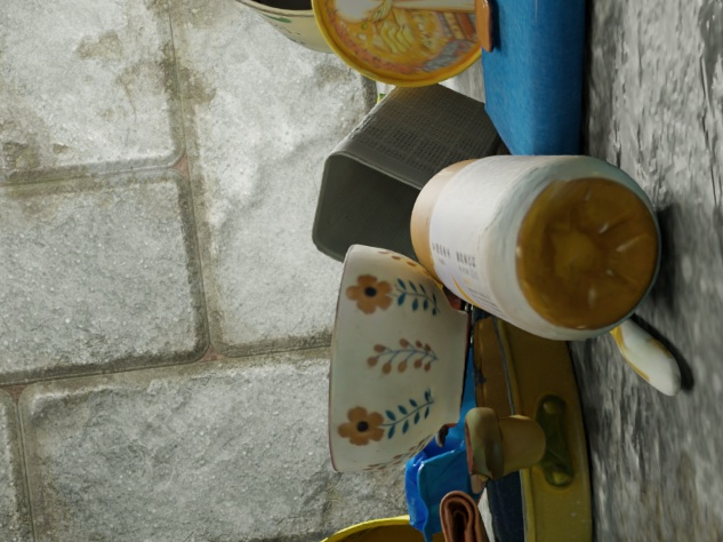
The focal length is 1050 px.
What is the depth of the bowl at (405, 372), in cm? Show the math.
Edge pixels: (376, 247), (360, 472)
Physical span ≈ 11.2 cm
Span in pixels = √((376 − 360)² + (472 − 247)²) = 226 px
Distance = focal length × physical span ÷ span in pixels = 1050 × 11.2 ÷ 226 = 52.0 cm
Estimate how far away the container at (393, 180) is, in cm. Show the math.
Edge pixels: (467, 95), (326, 255)
Physical span ≈ 14.1 cm
Span in pixels = √((467 − 326)² + (255 − 95)²) = 213 px
Distance = focal length × physical span ÷ span in pixels = 1050 × 14.1 ÷ 213 = 69.5 cm
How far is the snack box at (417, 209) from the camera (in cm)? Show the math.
Edge pixels: (398, 87), (442, 289)
Physical span ≈ 17.0 cm
Span in pixels = √((442 − 398)² + (289 − 87)²) = 207 px
Distance = focal length × physical span ÷ span in pixels = 1050 × 17.0 ÷ 207 = 86.2 cm
